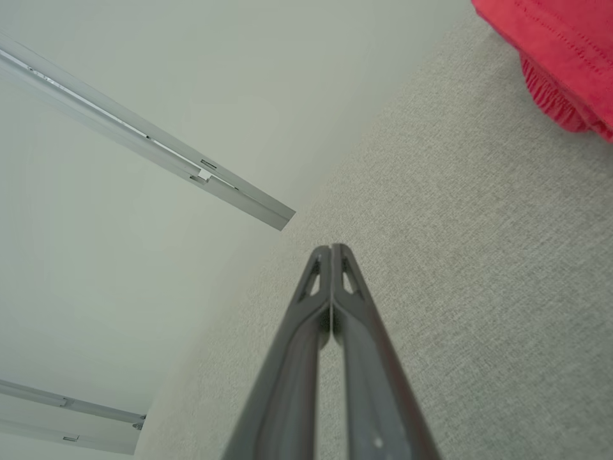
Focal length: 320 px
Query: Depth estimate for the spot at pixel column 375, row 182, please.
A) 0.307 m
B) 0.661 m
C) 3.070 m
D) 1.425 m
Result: A
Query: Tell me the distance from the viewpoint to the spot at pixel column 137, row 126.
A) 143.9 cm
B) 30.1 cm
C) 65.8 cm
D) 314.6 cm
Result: C
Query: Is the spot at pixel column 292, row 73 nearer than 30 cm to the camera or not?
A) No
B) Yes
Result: A
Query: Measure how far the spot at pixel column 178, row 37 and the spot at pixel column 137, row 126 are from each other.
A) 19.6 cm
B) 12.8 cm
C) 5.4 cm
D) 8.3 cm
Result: A
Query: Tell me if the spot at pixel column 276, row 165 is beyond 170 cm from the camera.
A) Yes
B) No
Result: B
